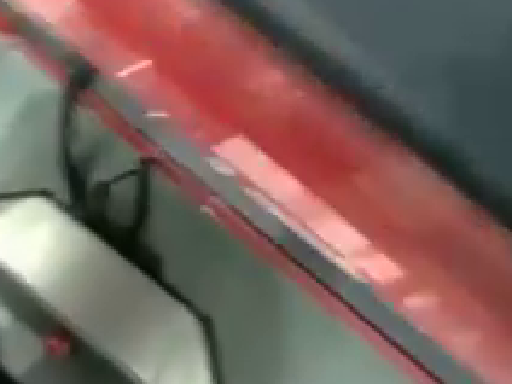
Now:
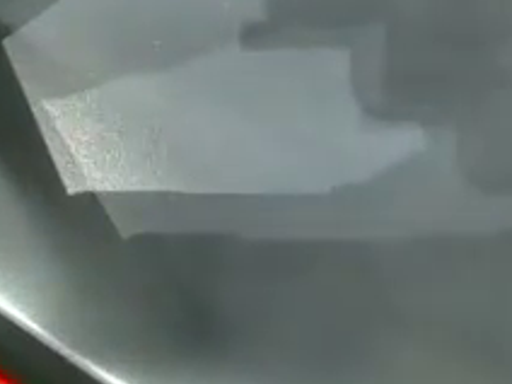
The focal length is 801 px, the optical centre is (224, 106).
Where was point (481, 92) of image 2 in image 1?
out of view
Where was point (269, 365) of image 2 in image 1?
[364, 10]
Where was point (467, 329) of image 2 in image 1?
out of view
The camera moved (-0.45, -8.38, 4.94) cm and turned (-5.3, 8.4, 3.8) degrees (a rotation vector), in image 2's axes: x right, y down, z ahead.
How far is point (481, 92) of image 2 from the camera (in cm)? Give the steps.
Same point in image 1: out of view, so can't triangulate
Estimated depth ~ 14.3 cm
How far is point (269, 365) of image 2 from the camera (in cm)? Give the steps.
Same point in image 1: (364, 10)
Lens distortion: small
Corrected for the turn = (364, 10) rotated by (5.3, -8.4, -3.8) degrees = (237, -70)
Parallax in y = -70 - 365 = -435 px
Pixels from centre = -70 - 106 = -176 px
Depth = (focal length * move down - pixels from centre * move ahead) / parallax = (801 * (-8.38) - (-176) * 4.94) / (-435) = (-6712.38 - (-869.44)) / (-435) = -5842.94 / (-435) = 13.4 cm
